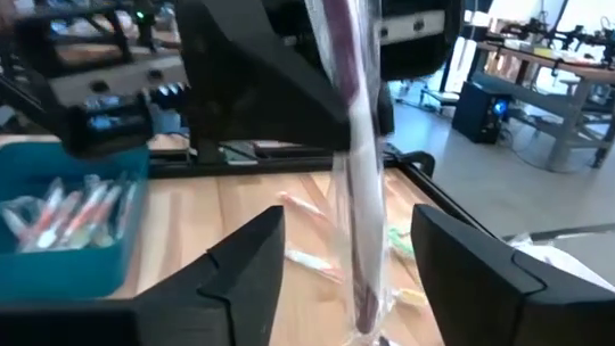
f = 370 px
What distance separates the spot at [557, 242] from the camera, in inches? Answer: 80.1 inches
distance the spot at [87, 277] and the spot at [354, 150]
In inches, please. Answer: 14.5 inches
Estimate depth: the spot at [472, 289]. In inches, please. Answer: 2.9 inches
What is the distance between the camera and the toothbrush located at [352, 164], in inches? Answer: 3.7 inches
Compute the depth difference, the spot at [560, 167] minus the spot at [354, 150]. In inches, please. Answer: 112.5 inches
